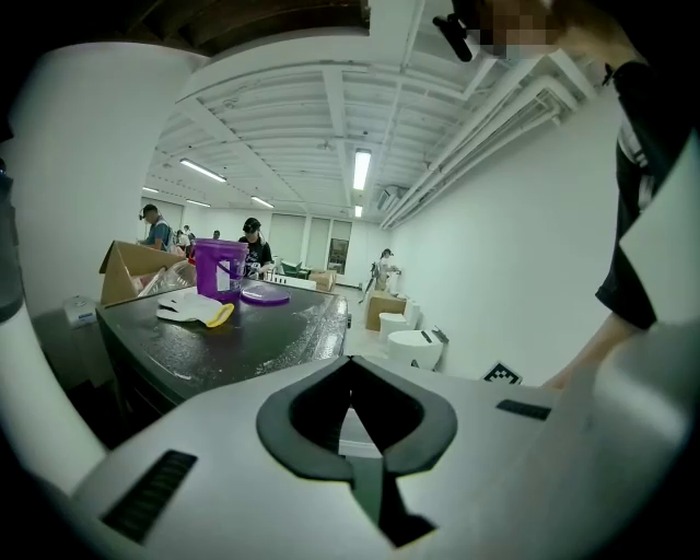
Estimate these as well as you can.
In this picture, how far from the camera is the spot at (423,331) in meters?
1.98 m
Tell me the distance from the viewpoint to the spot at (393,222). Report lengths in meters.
4.69 m
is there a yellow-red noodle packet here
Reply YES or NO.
NO
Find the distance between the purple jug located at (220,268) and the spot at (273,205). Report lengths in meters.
5.02 m
